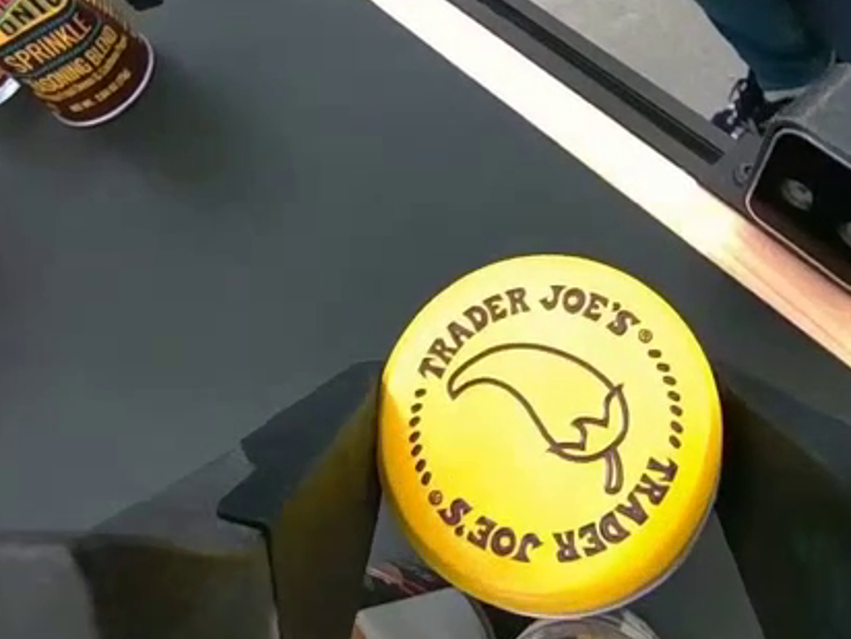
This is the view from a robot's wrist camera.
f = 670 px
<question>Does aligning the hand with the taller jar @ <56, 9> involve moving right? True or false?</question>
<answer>False.</answer>
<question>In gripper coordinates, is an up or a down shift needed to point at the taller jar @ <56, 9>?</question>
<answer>Up.</answer>
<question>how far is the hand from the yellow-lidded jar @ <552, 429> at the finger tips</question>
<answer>0.021 m.</answer>
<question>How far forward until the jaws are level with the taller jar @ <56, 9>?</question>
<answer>0.158 m.</answer>
